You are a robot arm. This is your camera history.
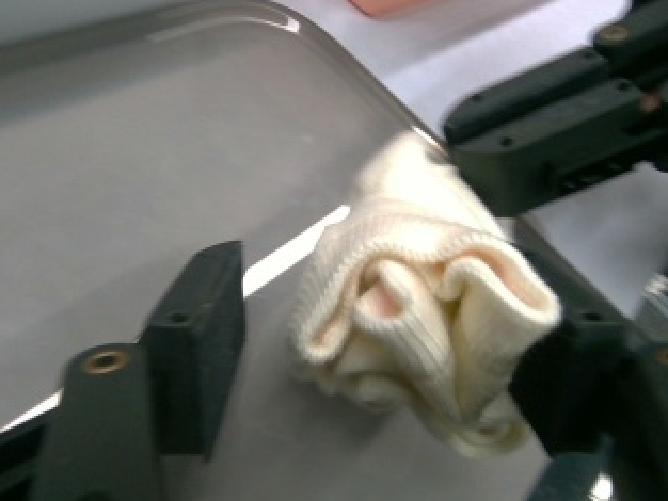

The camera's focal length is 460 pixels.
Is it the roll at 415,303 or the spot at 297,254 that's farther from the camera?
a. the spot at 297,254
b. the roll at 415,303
a. the spot at 297,254
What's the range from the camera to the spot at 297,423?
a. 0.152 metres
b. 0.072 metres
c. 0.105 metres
c. 0.105 metres
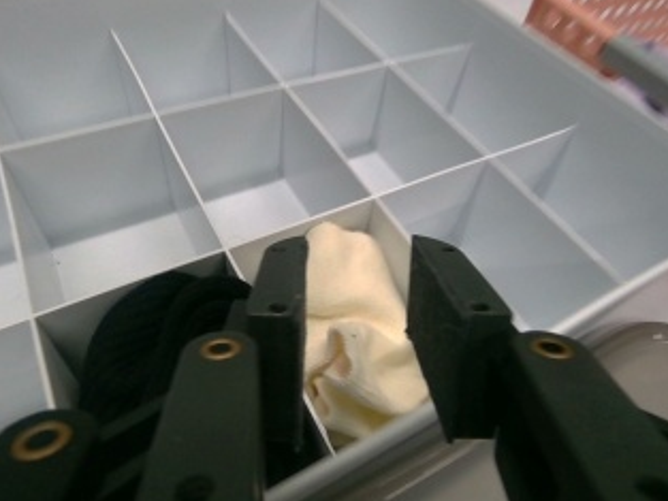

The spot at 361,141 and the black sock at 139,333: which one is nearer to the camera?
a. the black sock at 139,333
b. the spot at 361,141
a. the black sock at 139,333
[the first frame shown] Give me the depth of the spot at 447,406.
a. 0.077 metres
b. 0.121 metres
a. 0.077 metres
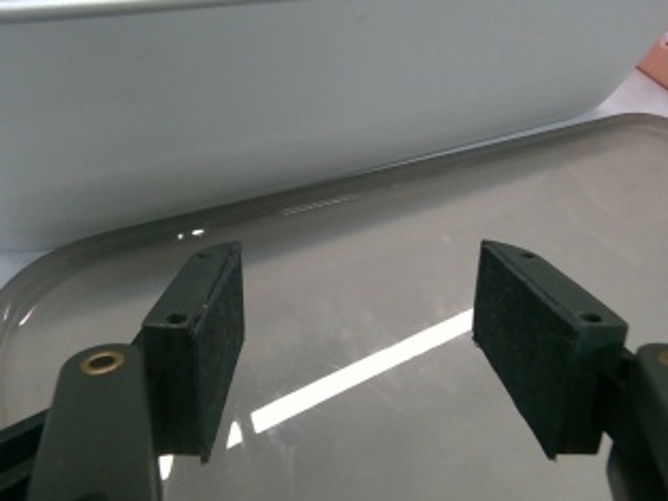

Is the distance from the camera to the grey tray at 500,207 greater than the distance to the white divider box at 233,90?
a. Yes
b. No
a. Yes
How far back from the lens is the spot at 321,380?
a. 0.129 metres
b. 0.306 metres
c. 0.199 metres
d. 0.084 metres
a. 0.129 metres
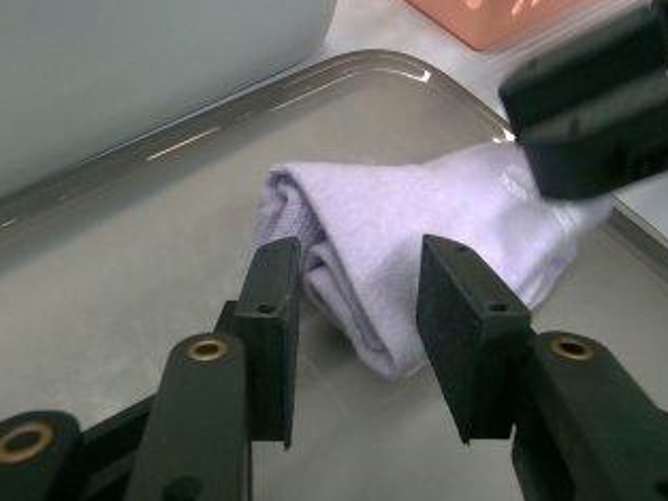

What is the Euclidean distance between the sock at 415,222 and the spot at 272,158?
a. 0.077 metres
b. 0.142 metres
a. 0.077 metres
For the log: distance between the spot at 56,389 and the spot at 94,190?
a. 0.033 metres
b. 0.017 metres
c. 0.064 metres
c. 0.064 metres
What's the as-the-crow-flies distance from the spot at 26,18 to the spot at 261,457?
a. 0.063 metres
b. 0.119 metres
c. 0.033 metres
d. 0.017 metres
b. 0.119 metres
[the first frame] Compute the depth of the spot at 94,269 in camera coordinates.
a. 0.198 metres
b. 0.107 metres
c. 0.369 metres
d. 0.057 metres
b. 0.107 metres
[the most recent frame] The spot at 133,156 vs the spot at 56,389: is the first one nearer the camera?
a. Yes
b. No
b. No
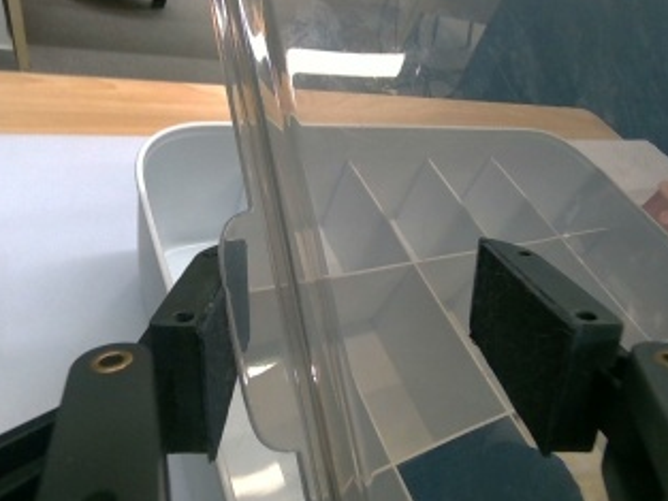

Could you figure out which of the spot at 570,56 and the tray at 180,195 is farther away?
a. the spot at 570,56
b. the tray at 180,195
b. the tray at 180,195
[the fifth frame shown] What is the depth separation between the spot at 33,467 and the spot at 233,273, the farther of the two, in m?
0.023 metres.
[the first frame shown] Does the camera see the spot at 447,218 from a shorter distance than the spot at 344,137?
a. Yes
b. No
a. Yes
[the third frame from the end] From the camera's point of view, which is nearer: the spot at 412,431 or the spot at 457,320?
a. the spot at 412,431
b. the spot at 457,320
a. the spot at 412,431
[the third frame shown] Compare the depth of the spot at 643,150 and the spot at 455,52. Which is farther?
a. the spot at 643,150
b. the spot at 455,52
a. the spot at 643,150
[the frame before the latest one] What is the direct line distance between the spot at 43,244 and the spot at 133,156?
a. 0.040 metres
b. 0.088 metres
a. 0.040 metres
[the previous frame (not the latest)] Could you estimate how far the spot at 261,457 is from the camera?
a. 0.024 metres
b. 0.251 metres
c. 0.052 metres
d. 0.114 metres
d. 0.114 metres
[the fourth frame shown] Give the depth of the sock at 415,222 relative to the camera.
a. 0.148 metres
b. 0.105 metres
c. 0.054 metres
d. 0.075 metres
b. 0.105 metres
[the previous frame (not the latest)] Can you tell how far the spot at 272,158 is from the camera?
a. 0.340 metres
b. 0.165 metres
b. 0.165 metres
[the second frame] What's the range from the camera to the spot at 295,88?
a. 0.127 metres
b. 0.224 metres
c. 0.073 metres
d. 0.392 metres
b. 0.224 metres
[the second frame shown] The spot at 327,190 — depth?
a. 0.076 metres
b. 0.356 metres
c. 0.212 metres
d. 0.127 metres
c. 0.212 metres
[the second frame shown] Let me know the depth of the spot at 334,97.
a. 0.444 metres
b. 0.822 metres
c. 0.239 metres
c. 0.239 metres
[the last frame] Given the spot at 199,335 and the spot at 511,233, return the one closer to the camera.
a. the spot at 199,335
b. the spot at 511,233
a. the spot at 199,335
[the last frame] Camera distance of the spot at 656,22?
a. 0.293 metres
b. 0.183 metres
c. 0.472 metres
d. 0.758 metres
b. 0.183 metres
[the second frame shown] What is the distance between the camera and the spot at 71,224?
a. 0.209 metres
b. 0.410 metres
a. 0.209 metres
